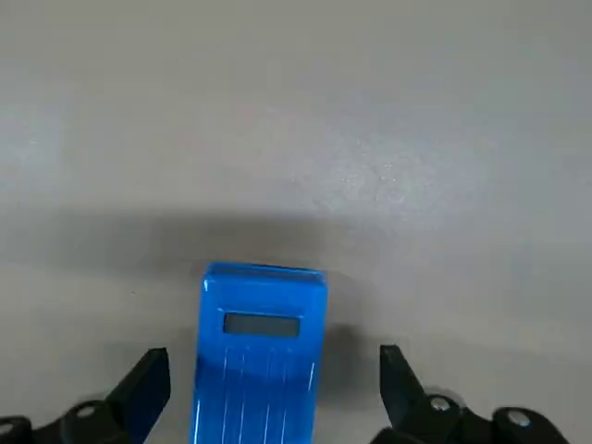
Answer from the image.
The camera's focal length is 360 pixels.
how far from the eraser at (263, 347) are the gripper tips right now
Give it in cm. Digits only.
1.4
